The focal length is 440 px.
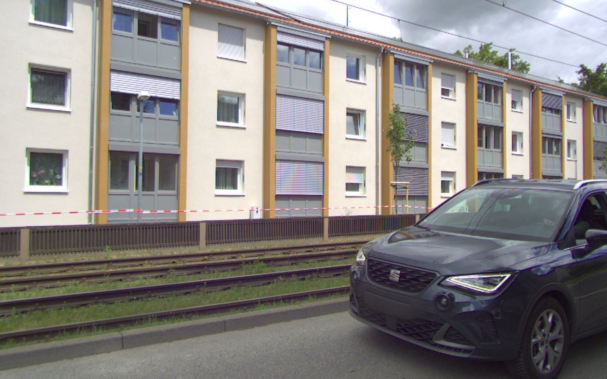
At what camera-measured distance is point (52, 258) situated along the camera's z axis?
8867 millimetres

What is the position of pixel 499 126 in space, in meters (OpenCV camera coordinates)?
(11.64, -3.65, 27.85)

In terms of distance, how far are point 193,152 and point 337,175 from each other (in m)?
7.24

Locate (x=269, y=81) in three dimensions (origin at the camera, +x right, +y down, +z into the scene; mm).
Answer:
(-1450, -4322, 18326)

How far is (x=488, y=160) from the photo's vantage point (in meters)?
27.3

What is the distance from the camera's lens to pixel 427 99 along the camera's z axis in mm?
23948

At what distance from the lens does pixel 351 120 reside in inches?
917

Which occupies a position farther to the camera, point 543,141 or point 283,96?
point 543,141

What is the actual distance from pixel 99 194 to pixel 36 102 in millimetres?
3560

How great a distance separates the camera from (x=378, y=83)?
22.6 meters

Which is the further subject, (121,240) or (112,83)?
(112,83)

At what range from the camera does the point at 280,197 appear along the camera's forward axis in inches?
736

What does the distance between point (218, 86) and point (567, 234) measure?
15.1 metres

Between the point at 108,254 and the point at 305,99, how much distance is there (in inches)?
467

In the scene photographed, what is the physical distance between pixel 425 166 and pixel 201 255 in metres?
16.3

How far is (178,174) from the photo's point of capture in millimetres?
15939

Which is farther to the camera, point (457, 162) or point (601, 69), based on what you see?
point (601, 69)

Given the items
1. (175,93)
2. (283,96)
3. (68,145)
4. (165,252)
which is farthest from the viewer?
(283,96)

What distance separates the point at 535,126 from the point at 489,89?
4999mm

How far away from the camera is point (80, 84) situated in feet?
47.1

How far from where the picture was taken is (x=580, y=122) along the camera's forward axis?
113 feet

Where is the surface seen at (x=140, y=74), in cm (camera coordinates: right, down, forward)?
(-575, -390, 1505)

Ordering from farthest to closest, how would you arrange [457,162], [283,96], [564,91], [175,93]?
[564,91] → [457,162] → [283,96] → [175,93]
